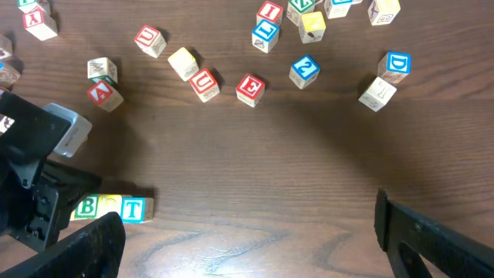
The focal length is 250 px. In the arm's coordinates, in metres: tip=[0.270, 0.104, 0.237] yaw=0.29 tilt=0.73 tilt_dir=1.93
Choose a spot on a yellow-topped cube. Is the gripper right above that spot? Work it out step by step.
Yellow-topped cube: at (110, 205)
Going straight down, the gripper lands at: (256, 219)
Error right in the picture ≈ -0.181 m
Error up in the picture ≈ 0.014 m
Picture right, in the arm's axes = (cos(yaw), sin(yaw)) = (cos(0.29), sin(0.29)) = (0.958, 0.286)
Picture up, in the arm's axes = (-sin(yaw), cos(yaw)) = (-0.286, 0.958)
Move = error right × picture right + error up × picture up = -0.181 × (0.958, 0.286) + 0.014 × (-0.286, 0.958) = (-0.177, -0.038) m
Target = tip + move = (0.270, 0.104) + (-0.177, -0.038) = (0.093, 0.066) m
Distance to move = √((-0.177)² + (-0.038)²) = 0.181 m
Lined up (within 0.02 m)? 0.181 ≥ 0.02, so no
